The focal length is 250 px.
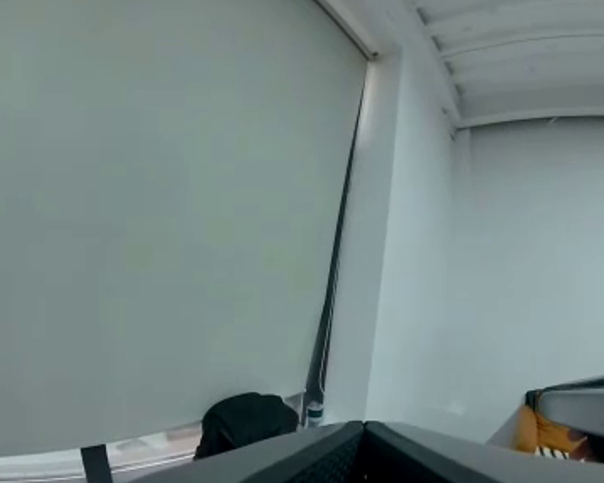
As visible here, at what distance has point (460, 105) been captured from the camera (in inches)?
73.96

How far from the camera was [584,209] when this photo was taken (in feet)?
3.61

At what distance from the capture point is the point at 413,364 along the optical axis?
1173mm

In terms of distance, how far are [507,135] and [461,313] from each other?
155.3 cm

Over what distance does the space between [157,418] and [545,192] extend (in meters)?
2.44

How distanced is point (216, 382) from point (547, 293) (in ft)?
6.30

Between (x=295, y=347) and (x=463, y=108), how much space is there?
91.21 inches

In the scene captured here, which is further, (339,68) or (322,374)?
(339,68)

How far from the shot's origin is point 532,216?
1.36 meters

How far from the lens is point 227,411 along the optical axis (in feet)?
2.18

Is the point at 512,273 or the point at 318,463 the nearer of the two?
the point at 318,463

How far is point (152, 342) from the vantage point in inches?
24.58

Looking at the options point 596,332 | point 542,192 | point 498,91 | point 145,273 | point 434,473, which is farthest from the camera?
point 498,91

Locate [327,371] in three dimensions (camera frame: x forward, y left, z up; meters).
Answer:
(1.062, -0.099, -0.592)

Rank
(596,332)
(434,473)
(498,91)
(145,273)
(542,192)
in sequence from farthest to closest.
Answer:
1. (498,91)
2. (542,192)
3. (596,332)
4. (145,273)
5. (434,473)

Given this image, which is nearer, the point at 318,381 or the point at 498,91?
the point at 318,381

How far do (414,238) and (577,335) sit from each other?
50.01 inches

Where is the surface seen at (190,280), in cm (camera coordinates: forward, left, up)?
(72.5, 32.1, -10.1)

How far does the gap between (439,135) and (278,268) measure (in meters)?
1.57

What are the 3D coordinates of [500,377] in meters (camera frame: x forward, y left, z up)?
(1.179, -1.302, -0.870)

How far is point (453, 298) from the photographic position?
1.60m

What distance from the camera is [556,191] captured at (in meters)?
1.28

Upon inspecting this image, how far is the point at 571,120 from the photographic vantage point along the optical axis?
129.5 centimetres
